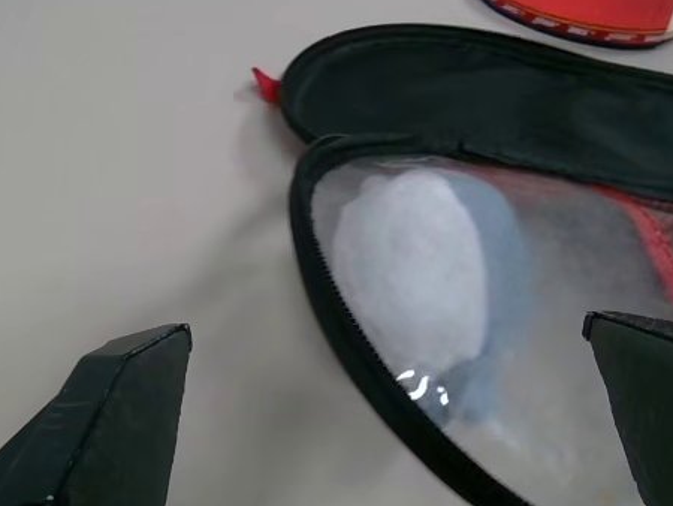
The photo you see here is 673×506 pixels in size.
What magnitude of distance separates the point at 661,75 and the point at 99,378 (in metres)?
0.379

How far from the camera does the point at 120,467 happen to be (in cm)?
7.0

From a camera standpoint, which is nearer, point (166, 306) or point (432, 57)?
point (166, 306)

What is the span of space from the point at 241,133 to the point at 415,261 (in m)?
0.144

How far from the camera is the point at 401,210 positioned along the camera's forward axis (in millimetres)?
191

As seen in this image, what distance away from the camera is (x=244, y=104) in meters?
0.311

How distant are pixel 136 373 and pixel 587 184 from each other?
0.712 ft

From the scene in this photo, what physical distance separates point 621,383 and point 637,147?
10.09 inches

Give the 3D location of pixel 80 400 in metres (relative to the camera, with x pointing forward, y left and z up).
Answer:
(0.069, 0.030, -0.017)

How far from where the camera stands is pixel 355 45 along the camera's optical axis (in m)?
0.344

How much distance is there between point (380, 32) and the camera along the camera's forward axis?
35.4 cm

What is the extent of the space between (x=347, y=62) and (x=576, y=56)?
0.144 meters

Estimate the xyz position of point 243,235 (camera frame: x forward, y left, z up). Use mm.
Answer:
(257, 41, 7)

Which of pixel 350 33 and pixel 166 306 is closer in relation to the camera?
pixel 166 306

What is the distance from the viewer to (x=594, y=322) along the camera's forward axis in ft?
0.343

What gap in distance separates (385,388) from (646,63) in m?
0.351

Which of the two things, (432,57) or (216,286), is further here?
(432,57)

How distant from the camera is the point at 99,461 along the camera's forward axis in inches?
2.54

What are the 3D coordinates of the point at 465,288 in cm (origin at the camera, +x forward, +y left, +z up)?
(18.6, -4.1, -1.1)

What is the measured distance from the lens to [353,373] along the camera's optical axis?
12.2 centimetres

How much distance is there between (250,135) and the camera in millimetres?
296
